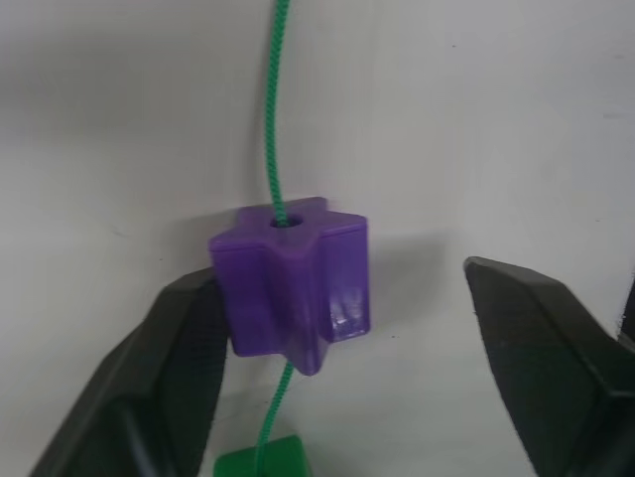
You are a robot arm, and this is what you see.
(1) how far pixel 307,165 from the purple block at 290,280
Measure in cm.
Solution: Approximately 3 cm.
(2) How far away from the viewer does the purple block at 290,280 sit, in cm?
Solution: Approximately 8 cm.
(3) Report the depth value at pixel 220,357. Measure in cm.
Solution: Approximately 9 cm.
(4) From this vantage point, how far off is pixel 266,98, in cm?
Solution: Approximately 8 cm.
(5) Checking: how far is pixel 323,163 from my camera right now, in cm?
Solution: Approximately 9 cm.
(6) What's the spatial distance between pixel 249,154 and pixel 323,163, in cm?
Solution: Approximately 2 cm.
